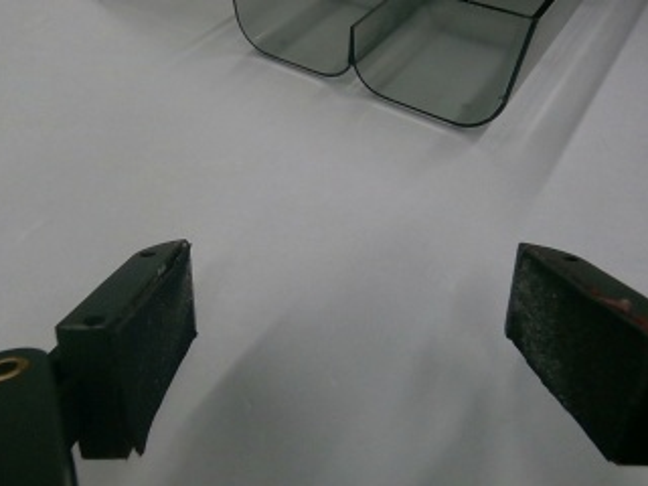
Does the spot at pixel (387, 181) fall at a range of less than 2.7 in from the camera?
No.
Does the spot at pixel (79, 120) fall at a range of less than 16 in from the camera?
Yes.
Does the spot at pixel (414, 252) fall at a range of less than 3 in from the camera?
No.
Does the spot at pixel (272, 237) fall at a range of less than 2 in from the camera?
No.
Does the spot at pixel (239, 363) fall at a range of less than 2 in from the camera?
No.
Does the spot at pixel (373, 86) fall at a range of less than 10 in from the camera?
Yes.
